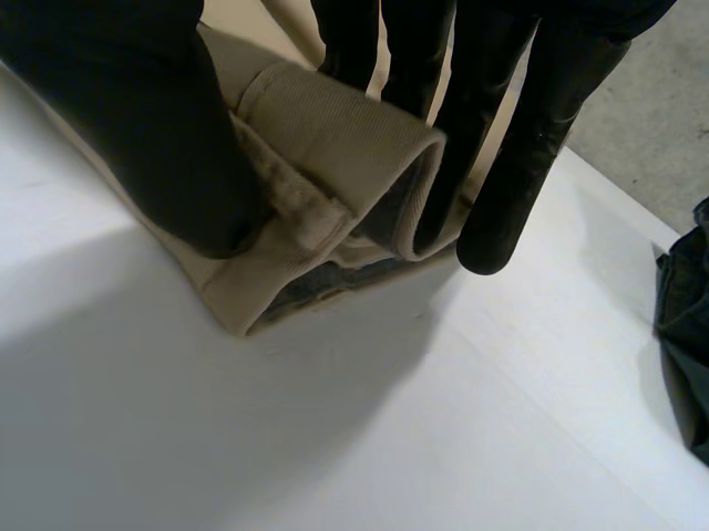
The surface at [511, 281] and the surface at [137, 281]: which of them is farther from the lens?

The surface at [511, 281]

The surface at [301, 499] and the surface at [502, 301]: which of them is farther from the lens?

The surface at [502, 301]

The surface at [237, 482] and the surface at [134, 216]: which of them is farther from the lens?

The surface at [134, 216]

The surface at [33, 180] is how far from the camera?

12.2 centimetres

